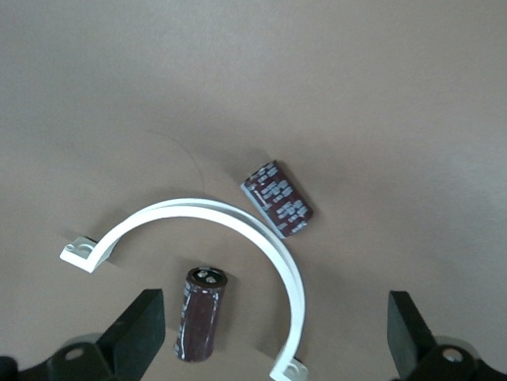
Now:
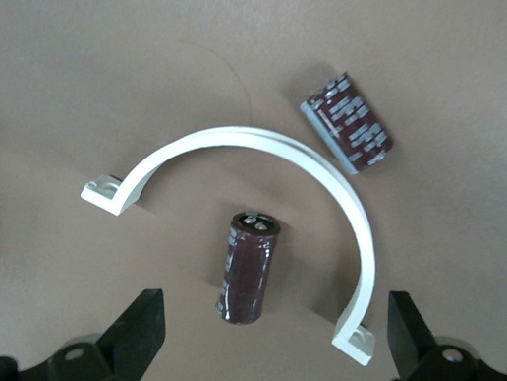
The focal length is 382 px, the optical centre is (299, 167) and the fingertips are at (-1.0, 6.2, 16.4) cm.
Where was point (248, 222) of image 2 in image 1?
[200, 276]
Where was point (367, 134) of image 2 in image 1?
[291, 209]
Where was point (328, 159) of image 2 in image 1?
[265, 225]
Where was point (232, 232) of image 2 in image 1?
[187, 285]
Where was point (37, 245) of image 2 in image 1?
[17, 299]
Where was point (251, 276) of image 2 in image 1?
[202, 321]
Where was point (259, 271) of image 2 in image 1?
[209, 316]
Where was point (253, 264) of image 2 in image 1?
[204, 311]
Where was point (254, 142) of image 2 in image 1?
[205, 213]
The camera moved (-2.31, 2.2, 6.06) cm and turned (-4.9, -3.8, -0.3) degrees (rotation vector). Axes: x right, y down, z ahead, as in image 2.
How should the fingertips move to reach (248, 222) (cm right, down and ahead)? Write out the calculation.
In image 1: (200, 276)
Lens distortion: small
Without the rotation = (200, 276) rotated by (4.9, 3.8, 0.3) degrees = (228, 240)
Parallax in x = 228 - 248 = -20 px
Pixels from centre = 228 - 299 = -71 px
Depth = (focal length * move right - pixels from centre * move ahead) / parallax = (382 * (-2.31) - (-71) * 6.06) / (-20) = (-882.42 - (-430.26)) / (-20) = -452.16 / (-20) = 22.6 cm
Right of the camera = (x - centre x) * depth / focal length = (248 - 299) * 22.6 / 382 = -3.0 cm
Down from the camera = (y - centre y) * depth / focal length = (222 - 167) * 22.6 / 382 = 3.3 cm
Offset = (right, down, depth) - fingertips = (-3.0, 3.3, 22.6) - (-1.0, 6.2, 16.4) = (-2.0, -2.9, 6.2) cm
Between the fingers? no
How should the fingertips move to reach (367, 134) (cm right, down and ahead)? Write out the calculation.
In image 1: (291, 209)
Lens distortion: small
Without the rotation = (291, 209) rotated by (4.9, 3.8, 0.3) degrees = (316, 176)
Parallax in x = 316 - 367 = -51 px
Pixels from centre = 316 - 299 = 17 px
Depth = (focal length * move right - pixels from centre * move ahead) / parallax = (382 * (-2.31) - 17 * 6.06) / (-51) = (-882.42 - 103.02) / (-51) = -985.44 / (-51) = 19.3 cm
Right of the camera = (x - centre x) * depth / focal length = (367 - 299) * 19.3 / 382 = 3.4 cm
Down from the camera = (y - centre y) * depth / focal length = (134 - 167) * 19.3 / 382 = -1.7 cm
Offset = (right, down, depth) - fingertips = (3.4, -1.7, 19.3) - (-1.0, 6.2, 16.4) = (4.4, -7.9, 2.9) cm
Between the fingers? no
